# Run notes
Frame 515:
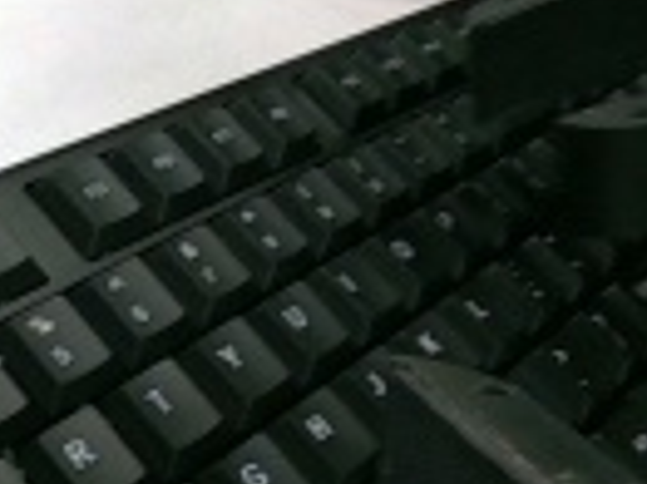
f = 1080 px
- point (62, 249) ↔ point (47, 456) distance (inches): 2
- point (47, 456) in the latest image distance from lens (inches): 6
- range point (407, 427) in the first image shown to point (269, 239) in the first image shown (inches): 4
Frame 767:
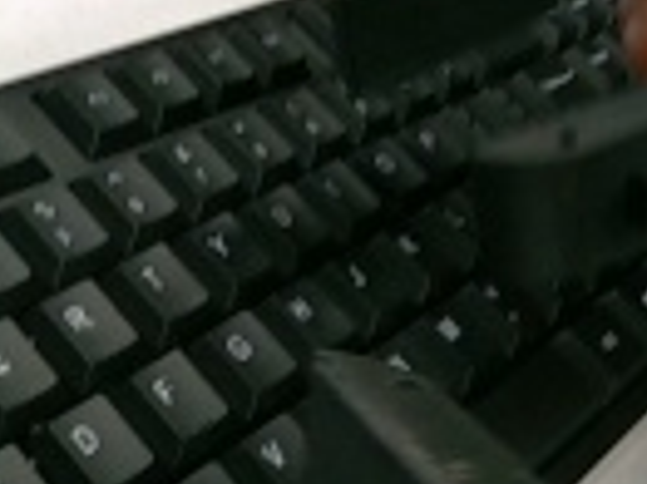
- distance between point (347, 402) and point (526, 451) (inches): 5
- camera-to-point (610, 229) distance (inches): 7
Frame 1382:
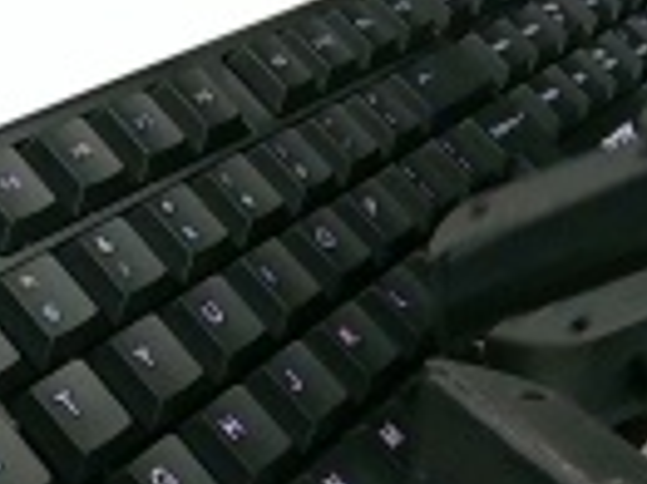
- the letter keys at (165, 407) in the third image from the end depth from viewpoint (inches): 7
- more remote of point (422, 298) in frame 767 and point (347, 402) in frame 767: point (422, 298) in frame 767
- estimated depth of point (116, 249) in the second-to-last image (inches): 8
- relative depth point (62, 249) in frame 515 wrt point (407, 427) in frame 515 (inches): 3
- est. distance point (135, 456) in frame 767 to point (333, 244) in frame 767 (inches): 3
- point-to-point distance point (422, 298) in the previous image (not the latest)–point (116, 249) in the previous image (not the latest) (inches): 3
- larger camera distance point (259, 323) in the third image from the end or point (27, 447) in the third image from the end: point (259, 323) in the third image from the end
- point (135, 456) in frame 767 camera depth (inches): 6
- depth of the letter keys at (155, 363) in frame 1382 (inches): 7
